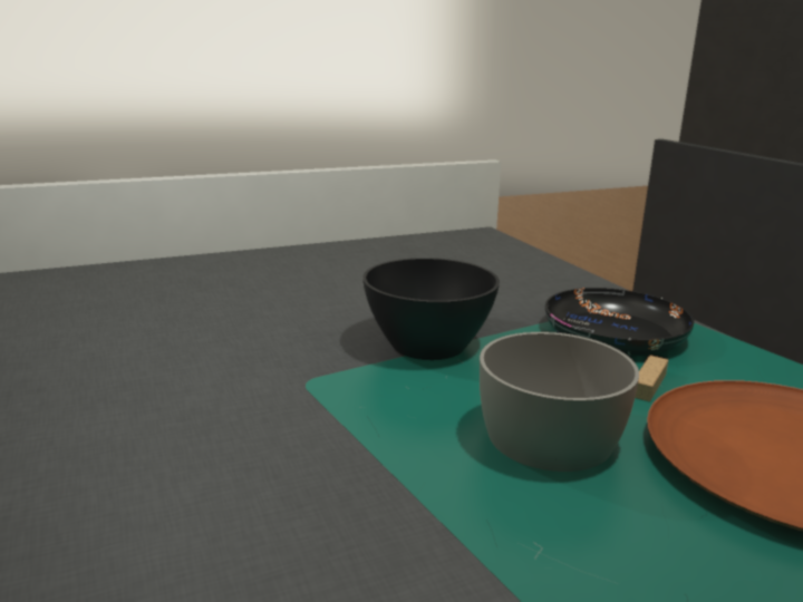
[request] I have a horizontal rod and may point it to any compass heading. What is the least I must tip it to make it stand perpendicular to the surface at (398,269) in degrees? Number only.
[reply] 10
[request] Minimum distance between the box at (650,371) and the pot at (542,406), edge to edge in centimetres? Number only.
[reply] 5.3
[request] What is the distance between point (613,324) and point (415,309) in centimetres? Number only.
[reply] 25.7
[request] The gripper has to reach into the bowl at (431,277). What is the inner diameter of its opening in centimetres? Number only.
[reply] 12.6
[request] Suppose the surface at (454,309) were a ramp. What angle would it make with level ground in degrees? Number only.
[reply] 81
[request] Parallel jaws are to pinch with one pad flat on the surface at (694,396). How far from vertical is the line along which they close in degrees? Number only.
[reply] 23
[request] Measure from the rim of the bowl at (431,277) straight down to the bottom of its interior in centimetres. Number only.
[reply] 6.3
